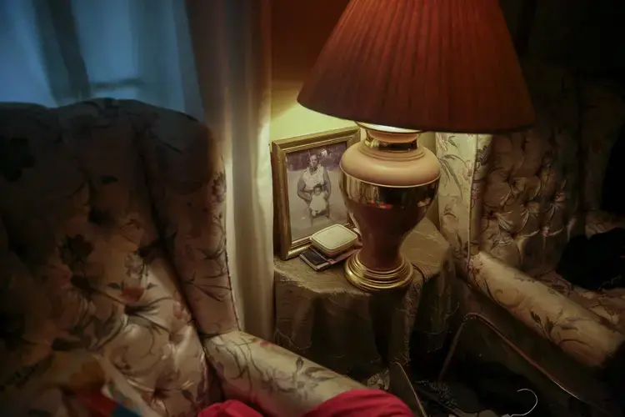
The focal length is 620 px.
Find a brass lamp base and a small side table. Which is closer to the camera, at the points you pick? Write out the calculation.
Brass lamp base: pixel (385, 202), depth ~ 121.0 cm
Small side table: pixel (366, 315), depth ~ 136.3 cm
Compare the depths: 121.0 < 136.3
Answer: brass lamp base
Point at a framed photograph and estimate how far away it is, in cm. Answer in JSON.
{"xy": [308, 187], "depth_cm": 140.5}
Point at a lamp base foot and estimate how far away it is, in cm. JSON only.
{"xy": [377, 276], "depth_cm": 134.2}
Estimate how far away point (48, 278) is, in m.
1.01
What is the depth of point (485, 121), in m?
1.01
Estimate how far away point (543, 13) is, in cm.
177.4
